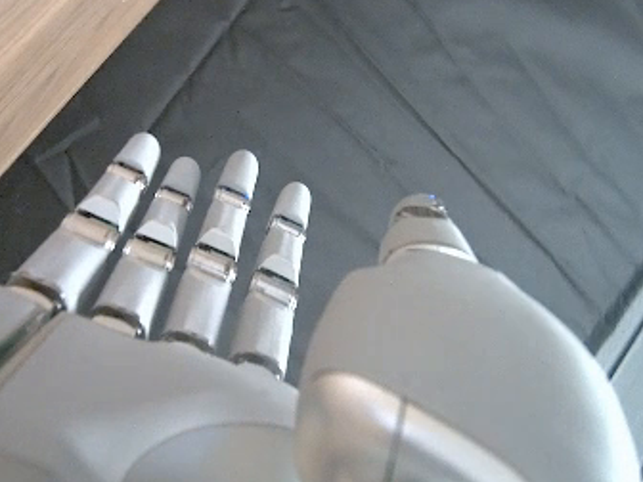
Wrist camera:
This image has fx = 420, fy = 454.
**Question:** Guess how far the spot at 6,20 is from the lens. Reply in plain English.
**Answer:** The depth is 26.8 centimetres.

**Question:** Depth of the spot at 54,175 from the viewer? Reply in plain English.
**Answer:** 47.4 centimetres from the camera.

**Question:** camera to the spot at 379,102 distance pls
Reply in plain English.
**Answer:** The depth is 65.1 centimetres.

**Question:** Depth to the spot at 301,157, please. Reply in plain English.
**Answer:** About 60.7 centimetres from the camera.

**Question:** Which object, the spot at 576,305 or the spot at 60,71, has more distance to the camera? Reply in plain English.
**Answer:** The spot at 576,305.

**Question:** How far is the spot at 619,90 from me, looking through this camera? Reply in plain English.
**Answer:** About 82.3 centimetres from the camera.

